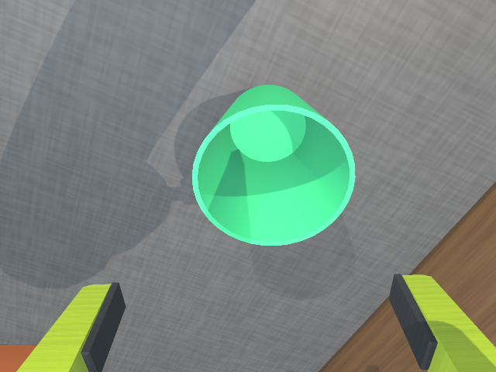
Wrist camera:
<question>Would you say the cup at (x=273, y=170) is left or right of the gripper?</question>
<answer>Right.</answer>
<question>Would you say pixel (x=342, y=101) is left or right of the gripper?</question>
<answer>Right.</answer>
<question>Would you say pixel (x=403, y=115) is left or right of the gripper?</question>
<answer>Right.</answer>
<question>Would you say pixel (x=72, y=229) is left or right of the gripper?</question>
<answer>Left.</answer>
